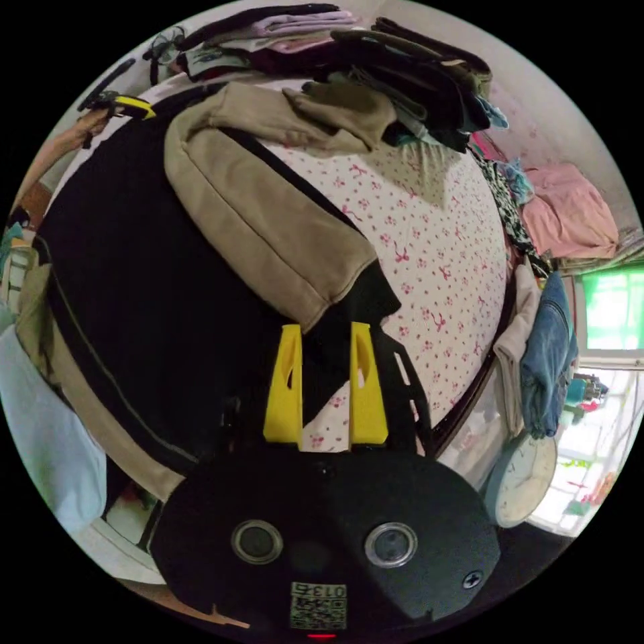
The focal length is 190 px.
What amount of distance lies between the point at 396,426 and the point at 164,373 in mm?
210

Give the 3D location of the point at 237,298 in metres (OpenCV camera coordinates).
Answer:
(-0.083, -0.027, 0.172)

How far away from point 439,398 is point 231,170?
0.421 meters

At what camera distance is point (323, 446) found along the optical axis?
0.659 feet

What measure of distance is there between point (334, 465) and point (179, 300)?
0.644 ft

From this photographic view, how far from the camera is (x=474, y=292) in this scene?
0.276 meters

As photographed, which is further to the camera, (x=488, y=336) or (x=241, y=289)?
(x=488, y=336)

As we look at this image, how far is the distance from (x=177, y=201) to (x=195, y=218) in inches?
1.86

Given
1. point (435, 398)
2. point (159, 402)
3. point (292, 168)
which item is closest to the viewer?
point (159, 402)

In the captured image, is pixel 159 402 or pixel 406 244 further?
pixel 406 244

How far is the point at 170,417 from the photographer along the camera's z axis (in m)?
0.149

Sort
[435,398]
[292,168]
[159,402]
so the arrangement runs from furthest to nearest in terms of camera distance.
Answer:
1. [435,398]
2. [292,168]
3. [159,402]

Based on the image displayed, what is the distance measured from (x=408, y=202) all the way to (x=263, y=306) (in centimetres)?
27.2

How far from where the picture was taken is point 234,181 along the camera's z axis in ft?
0.514

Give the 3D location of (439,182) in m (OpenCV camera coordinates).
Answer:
(0.242, -0.295, 0.270)

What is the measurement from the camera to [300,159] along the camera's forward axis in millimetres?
200

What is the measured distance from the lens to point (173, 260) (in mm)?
154

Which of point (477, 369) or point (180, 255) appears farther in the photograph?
point (477, 369)

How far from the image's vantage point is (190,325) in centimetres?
15.9

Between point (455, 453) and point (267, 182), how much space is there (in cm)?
48.0

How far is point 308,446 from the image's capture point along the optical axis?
0.646ft

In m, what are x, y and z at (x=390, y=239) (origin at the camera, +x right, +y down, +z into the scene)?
(0.093, -0.118, 0.229)

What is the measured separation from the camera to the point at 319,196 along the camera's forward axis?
19.0 centimetres
